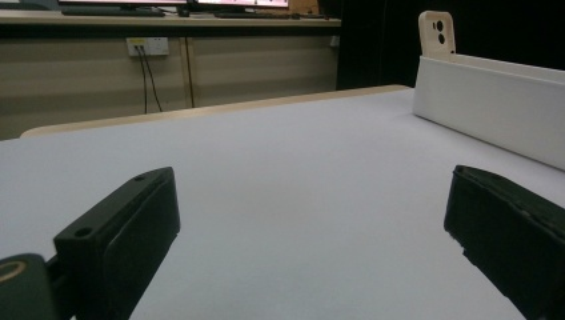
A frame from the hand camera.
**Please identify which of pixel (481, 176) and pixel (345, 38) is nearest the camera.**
pixel (481, 176)

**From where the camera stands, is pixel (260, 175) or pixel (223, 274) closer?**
pixel (223, 274)

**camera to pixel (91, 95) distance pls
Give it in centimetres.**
127.7

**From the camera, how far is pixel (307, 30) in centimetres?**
142.8

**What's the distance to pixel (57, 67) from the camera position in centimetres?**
117.6

